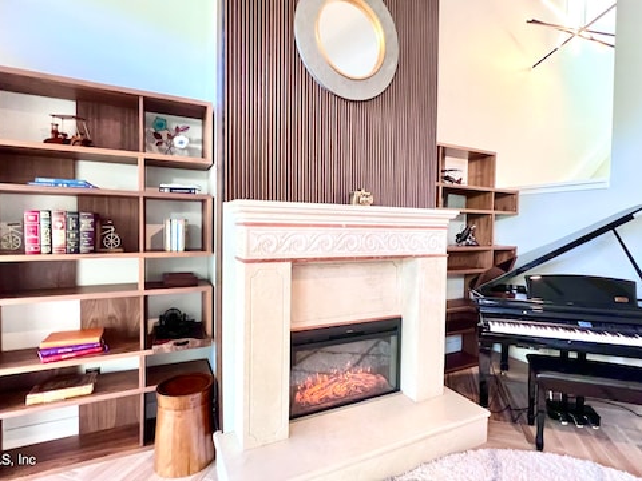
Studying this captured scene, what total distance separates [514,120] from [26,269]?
4.44 meters

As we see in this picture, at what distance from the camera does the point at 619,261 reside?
2557 millimetres

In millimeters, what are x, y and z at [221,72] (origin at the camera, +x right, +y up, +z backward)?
(-527, 900, -1822)

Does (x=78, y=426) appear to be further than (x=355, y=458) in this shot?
Yes

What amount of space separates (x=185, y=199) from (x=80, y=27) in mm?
1169

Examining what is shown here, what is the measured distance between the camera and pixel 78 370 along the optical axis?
84.1 inches

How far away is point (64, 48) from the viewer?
6.67 feet

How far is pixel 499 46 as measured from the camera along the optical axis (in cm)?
347

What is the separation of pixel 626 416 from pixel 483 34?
3.62m

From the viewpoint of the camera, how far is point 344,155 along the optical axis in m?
2.10

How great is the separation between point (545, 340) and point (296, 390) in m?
1.54

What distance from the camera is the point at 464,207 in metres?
3.29

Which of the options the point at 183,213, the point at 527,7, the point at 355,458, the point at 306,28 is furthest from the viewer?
the point at 527,7

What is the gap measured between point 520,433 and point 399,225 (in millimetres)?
1587

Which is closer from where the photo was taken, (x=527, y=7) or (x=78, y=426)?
(x=78, y=426)

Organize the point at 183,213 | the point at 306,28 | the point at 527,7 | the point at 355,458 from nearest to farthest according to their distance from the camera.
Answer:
the point at 355,458 → the point at 306,28 → the point at 183,213 → the point at 527,7

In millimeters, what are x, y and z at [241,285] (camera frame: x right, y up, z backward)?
(-383, -219, -1661)

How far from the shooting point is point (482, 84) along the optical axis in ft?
11.2

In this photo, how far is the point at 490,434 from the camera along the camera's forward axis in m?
2.09

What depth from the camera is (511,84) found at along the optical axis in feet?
11.8

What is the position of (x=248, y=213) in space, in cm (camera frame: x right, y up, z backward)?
(-34, 13, -162)

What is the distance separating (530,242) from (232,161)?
2.95 m

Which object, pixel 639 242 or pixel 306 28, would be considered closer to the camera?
pixel 306 28
